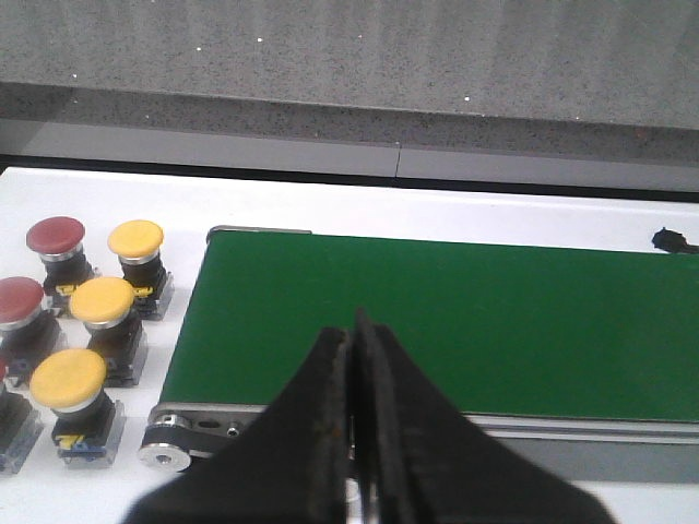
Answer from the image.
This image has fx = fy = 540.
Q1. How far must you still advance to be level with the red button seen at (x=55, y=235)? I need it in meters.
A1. ~0.275 m.

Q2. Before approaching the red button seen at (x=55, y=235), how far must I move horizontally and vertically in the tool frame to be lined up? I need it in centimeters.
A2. 20.9 cm to the left; 6.3 cm down.

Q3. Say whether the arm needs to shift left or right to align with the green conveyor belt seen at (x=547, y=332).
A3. Right.

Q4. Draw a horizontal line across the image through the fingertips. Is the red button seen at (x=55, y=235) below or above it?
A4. Above.

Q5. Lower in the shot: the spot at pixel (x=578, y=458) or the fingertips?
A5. The spot at pixel (x=578, y=458).

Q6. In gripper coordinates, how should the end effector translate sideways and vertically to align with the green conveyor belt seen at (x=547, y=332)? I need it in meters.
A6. 0.134 m to the right; 0.112 m down.

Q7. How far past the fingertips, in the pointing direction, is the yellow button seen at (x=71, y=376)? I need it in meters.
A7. ~0.164 m.

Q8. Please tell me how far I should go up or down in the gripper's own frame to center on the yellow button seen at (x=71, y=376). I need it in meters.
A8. 0.107 m down.

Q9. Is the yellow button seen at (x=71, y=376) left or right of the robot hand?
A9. Left.

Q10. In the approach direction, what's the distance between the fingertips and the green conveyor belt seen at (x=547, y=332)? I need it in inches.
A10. ~8.5 in.

